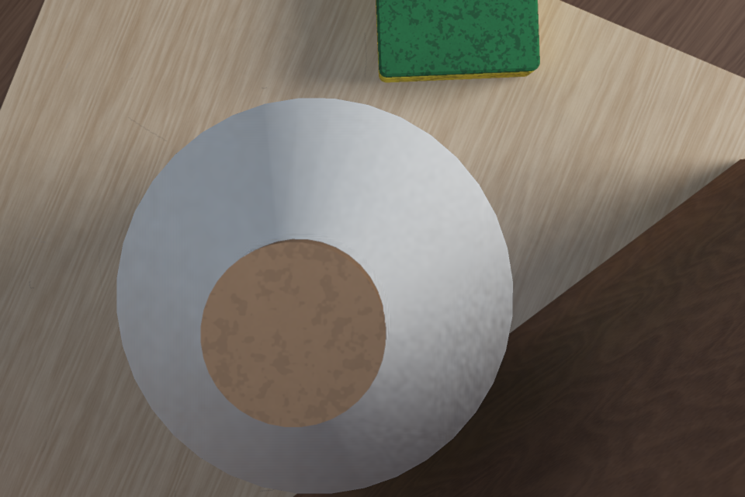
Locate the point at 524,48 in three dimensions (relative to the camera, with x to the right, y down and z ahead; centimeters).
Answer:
(5.7, -7.5, 48.9)

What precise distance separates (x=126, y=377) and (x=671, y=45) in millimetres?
255

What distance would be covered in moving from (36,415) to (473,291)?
0.997 ft

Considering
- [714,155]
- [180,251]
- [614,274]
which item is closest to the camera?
[180,251]

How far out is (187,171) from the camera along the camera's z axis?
0.277 m

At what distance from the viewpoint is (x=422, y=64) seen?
489 millimetres

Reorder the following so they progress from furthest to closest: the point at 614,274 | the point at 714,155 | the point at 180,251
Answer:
the point at 714,155 → the point at 614,274 → the point at 180,251

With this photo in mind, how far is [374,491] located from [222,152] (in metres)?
0.183

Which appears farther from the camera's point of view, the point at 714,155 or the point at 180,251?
the point at 714,155

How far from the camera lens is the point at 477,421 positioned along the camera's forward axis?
0.413 meters

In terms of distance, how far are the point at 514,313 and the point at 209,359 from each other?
32.3 cm

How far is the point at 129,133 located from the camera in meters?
0.519

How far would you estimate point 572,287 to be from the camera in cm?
51.8

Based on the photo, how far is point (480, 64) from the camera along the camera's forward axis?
0.489 metres

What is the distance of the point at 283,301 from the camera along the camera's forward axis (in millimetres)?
210

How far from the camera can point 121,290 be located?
0.286m

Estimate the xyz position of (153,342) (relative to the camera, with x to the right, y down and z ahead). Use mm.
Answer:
(-45, 19, 269)

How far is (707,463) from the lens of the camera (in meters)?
0.242

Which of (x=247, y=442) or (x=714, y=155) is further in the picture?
(x=714, y=155)

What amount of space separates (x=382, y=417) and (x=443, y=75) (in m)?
0.263

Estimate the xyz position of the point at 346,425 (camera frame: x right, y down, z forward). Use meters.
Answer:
(-0.005, 0.034, 0.250)

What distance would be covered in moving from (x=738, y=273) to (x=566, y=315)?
0.400ft

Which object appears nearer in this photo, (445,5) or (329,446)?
(329,446)
